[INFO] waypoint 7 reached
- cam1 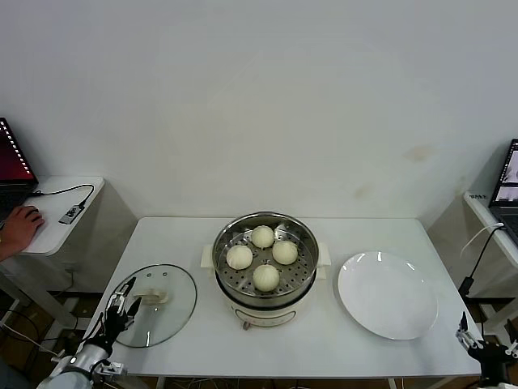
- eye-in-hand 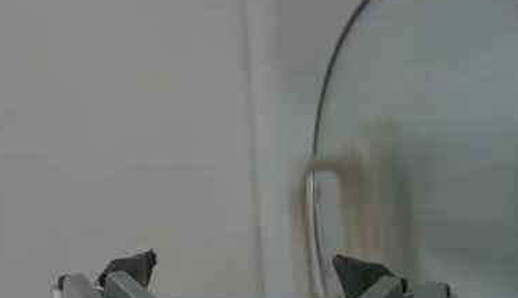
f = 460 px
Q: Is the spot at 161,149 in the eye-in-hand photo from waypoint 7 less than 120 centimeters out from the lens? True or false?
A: True
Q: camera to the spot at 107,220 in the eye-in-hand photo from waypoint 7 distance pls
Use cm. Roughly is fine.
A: 60
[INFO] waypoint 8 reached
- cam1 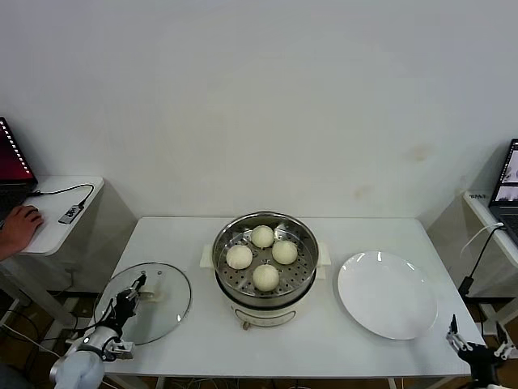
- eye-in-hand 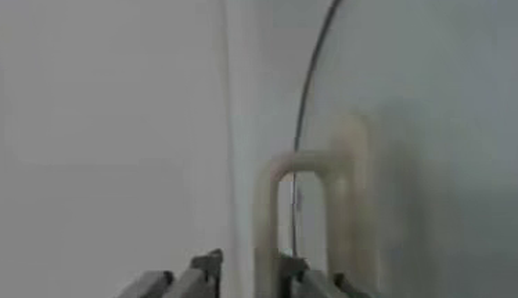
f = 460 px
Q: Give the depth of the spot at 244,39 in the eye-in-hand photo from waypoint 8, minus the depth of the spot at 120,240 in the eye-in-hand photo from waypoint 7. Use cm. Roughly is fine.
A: -12
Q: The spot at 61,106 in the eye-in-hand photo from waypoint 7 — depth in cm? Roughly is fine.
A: 59
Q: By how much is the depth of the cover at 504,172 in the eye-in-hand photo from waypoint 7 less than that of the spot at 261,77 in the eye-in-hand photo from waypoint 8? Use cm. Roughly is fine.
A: 22
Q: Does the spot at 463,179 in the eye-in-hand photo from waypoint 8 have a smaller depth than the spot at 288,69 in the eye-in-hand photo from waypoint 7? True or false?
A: True
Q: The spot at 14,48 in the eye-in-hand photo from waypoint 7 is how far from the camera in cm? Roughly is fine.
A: 58
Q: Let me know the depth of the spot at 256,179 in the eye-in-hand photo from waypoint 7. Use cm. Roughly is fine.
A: 64
